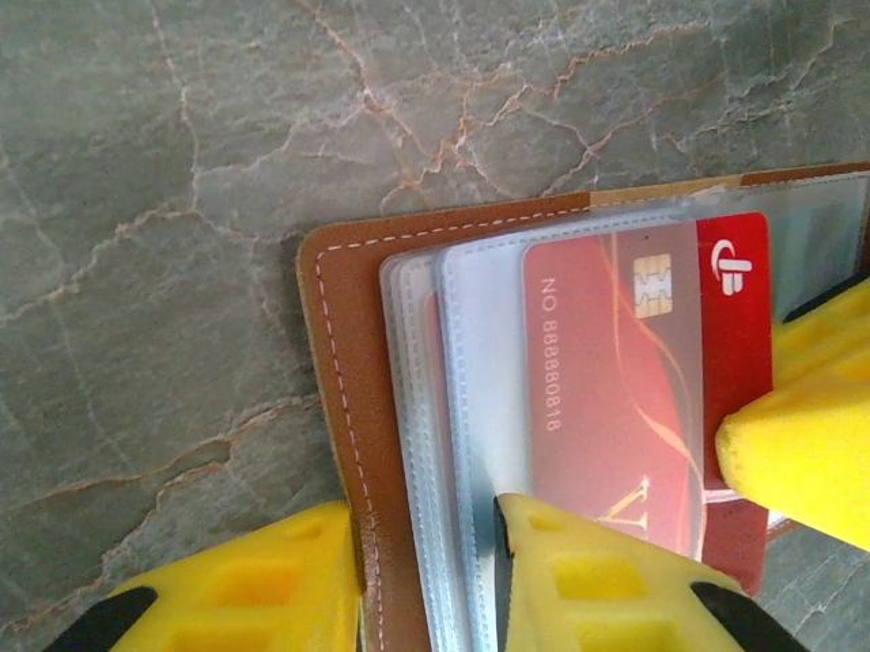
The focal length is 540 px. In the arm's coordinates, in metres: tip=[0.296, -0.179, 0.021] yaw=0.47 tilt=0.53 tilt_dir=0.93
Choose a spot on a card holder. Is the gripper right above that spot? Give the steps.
Card holder: pixel (347, 408)
Spot straight below the gripper: (435, 525)
Error right in the image ≈ -0.014 m
Error up in the image ≈ 0.024 m
Image right, in the arm's axes = (cos(yaw), sin(yaw)) = (cos(0.47), sin(0.47)) = (0.892, 0.453)
Image up, in the arm's axes = (-sin(yaw), cos(yaw)) = (-0.453, 0.892)
Move = error right · image right + error up · image up = -0.014 · (0.892, 0.453) + 0.024 · (-0.453, 0.892) = (-0.023, 0.015) m
New position = tip + move = (0.296, -0.179) + (-0.023, 0.015) = (0.273, -0.164) m
Distance to move = √((-0.023)² + 0.015²) = 0.027 m
Lined up (within 0.02 m)? 0.027 ≥ 0.02, so no
